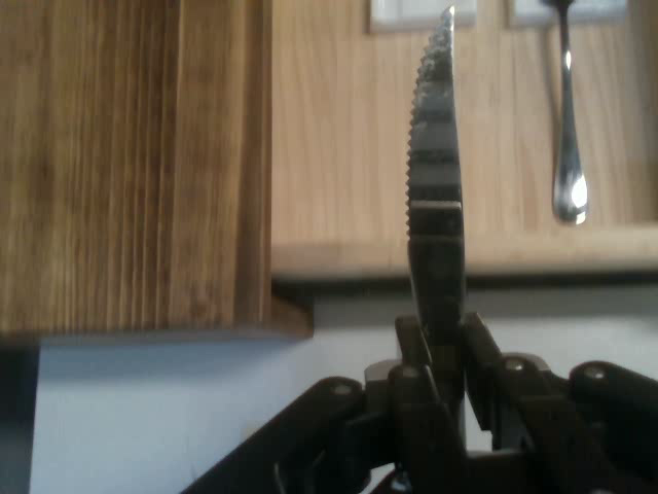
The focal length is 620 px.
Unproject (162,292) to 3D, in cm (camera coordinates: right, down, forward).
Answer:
(-8.4, 2.3, 31.4)

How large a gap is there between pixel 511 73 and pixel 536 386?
13.70 inches

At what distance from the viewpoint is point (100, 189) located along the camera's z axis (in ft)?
1.08

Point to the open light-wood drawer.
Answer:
(339, 155)

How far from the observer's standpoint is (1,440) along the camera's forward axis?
18.31 inches

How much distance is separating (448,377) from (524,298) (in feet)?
0.92

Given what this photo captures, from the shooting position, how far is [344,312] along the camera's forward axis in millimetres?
444

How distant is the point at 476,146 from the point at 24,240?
0.940 feet

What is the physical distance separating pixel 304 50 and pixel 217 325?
0.24m

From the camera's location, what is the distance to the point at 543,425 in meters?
0.11

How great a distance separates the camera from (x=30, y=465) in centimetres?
45.5

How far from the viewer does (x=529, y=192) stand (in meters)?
0.42

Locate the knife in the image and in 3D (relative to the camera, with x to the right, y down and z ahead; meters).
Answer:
(437, 197), at (0.028, -0.013, 0.162)

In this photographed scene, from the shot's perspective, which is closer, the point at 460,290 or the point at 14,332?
the point at 460,290

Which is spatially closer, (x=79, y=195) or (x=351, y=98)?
(x=79, y=195)

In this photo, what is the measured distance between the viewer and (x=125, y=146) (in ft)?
1.09

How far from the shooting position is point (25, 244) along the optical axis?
0.33 metres

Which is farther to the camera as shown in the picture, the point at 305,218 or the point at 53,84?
the point at 305,218

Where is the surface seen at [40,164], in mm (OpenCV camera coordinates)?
(-155, -44, 337)
